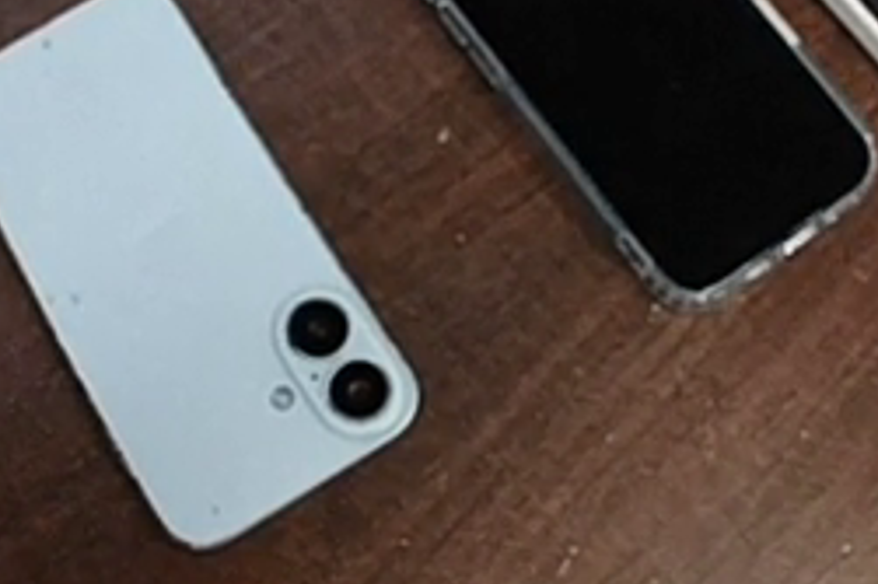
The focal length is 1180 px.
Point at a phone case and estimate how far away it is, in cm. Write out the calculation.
Pixel: (166, 243)
Endpoints: (55, 335), (288, 187)
Size in the image = √((288 - 55)² + (335 - 187)²) = 276 px
Real size ≈ 7.0 cm
Distance = focal length · real size / size in the image = 1180 · 7.0 / 276 = 29.9 cm
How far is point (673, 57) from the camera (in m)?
0.314
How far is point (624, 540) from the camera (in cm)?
27.2
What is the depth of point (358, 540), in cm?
26.7
